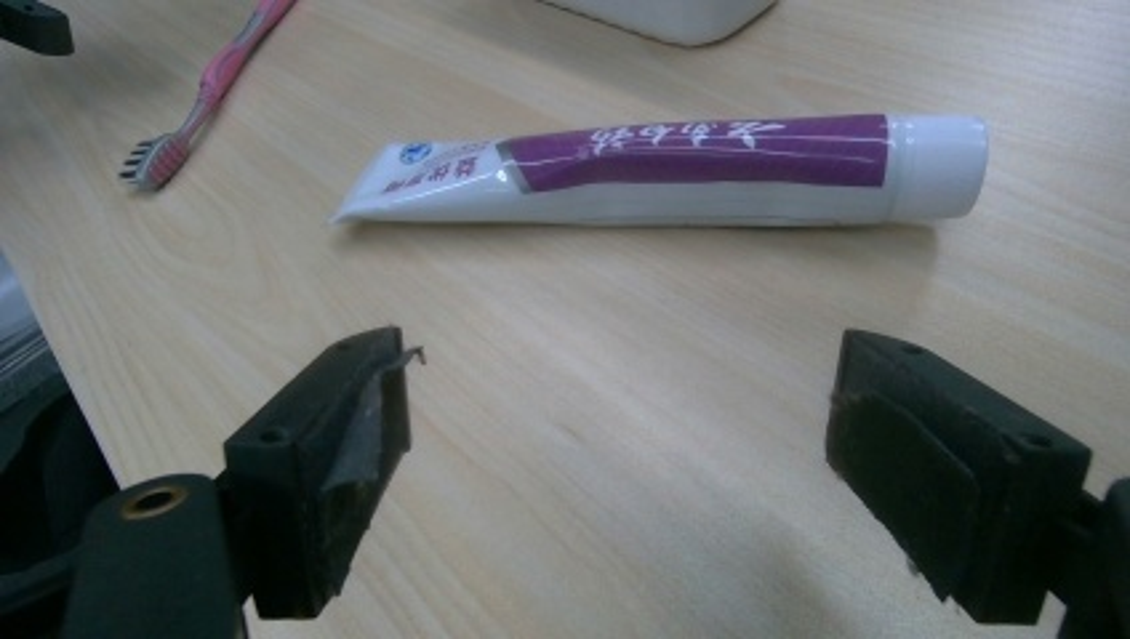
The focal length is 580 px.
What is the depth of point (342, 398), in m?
0.073
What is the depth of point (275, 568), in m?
0.064
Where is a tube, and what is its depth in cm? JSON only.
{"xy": [846, 169], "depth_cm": 15.3}
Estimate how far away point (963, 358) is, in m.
0.147
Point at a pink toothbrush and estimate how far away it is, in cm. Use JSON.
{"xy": [158, 155], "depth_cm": 25.2}
